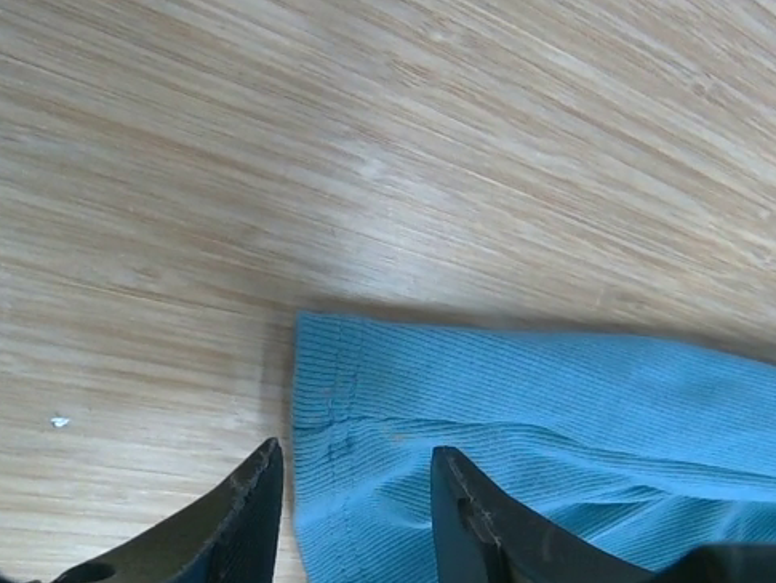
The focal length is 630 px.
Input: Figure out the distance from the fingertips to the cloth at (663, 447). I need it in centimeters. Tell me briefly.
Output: Looks like 10.8 cm.
